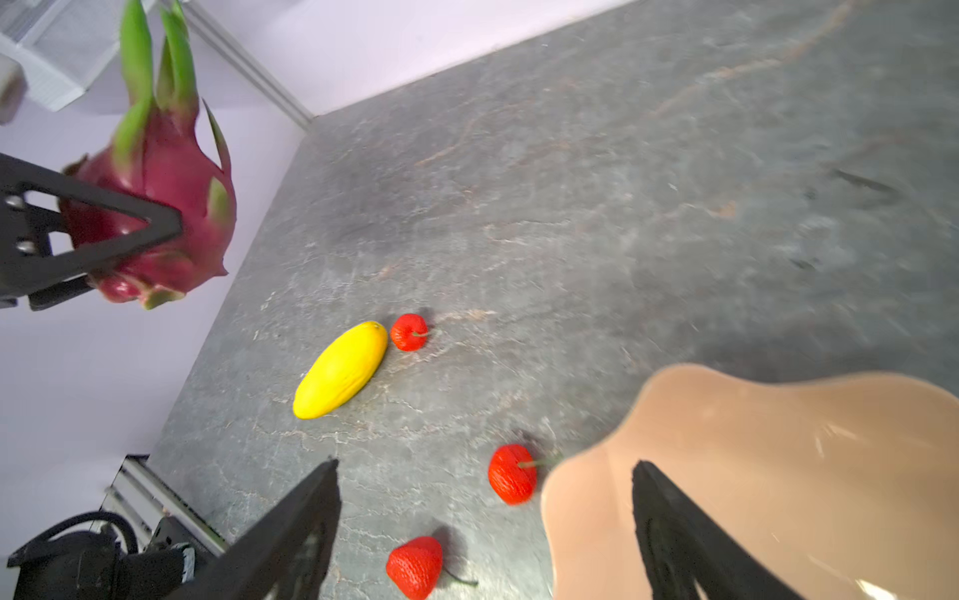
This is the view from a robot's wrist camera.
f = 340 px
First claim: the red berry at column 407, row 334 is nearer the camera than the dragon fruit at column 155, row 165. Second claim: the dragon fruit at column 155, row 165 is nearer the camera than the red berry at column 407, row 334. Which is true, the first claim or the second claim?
the second claim

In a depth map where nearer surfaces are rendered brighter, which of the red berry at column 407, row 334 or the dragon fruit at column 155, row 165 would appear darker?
the red berry

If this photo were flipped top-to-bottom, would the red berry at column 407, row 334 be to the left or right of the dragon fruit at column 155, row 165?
right

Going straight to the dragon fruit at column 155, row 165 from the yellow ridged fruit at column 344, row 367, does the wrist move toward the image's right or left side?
left

